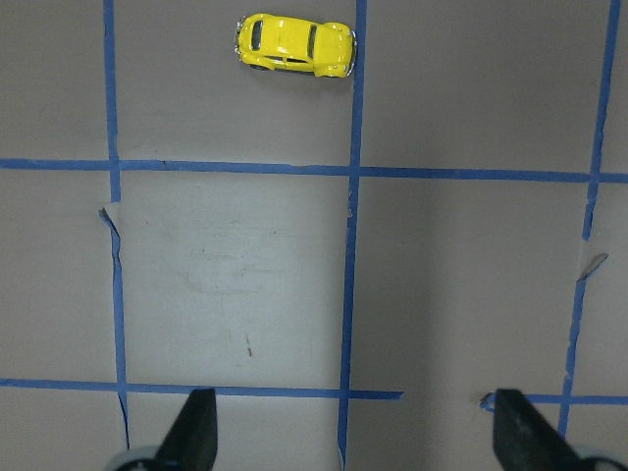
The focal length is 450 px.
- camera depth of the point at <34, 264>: 47.1 centimetres
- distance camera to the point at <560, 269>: 47.1 centimetres
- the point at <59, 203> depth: 46.1 centimetres
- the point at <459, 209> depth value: 46.2 centimetres
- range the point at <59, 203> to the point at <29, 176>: 3.9 centimetres
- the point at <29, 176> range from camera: 45.8 centimetres
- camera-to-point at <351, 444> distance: 50.0 centimetres
